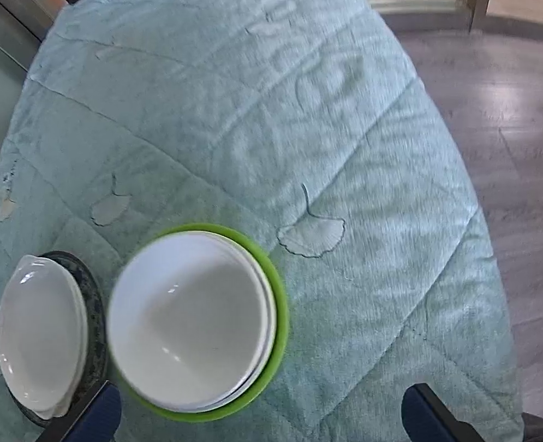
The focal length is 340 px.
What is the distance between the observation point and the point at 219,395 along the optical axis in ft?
0.493

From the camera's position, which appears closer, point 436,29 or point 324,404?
point 324,404

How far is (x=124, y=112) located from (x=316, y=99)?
0.713 feet

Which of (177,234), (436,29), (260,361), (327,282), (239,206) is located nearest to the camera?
(260,361)

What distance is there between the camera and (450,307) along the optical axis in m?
0.196

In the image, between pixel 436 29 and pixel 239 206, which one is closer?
pixel 239 206

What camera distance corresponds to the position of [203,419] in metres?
0.160

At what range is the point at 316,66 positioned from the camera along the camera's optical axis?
306 millimetres

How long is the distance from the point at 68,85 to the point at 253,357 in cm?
49.4

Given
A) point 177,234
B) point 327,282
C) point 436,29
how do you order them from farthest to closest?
point 436,29 → point 327,282 → point 177,234

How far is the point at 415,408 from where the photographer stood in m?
0.085

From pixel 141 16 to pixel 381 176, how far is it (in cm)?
46.5

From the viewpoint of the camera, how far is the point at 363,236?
231mm

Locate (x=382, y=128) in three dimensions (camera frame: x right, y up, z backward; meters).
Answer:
(0.092, 0.079, -0.262)

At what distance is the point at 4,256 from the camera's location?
12.84 inches

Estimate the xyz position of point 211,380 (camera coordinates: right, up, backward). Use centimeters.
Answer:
(-3.2, -8.4, -16.0)

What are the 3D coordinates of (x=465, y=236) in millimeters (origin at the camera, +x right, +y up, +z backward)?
(139, -5, -212)

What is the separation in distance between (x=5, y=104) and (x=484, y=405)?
1.210 meters

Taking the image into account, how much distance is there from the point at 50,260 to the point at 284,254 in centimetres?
21.1

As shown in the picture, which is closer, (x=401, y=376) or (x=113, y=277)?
(x=401, y=376)

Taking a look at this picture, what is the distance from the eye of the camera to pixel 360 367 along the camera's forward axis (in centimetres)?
19.8

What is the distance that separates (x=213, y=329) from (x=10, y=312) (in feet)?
0.816

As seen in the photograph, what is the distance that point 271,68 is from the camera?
0.318 m
